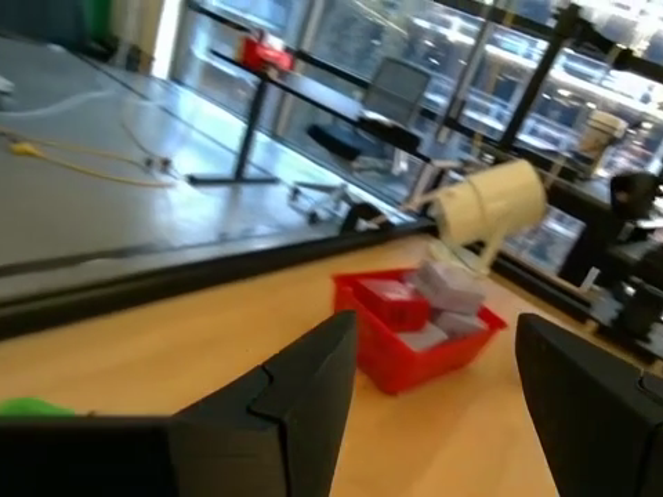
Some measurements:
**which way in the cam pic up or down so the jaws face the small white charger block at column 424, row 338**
down

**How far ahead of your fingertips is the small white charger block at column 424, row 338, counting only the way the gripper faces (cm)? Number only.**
23.6

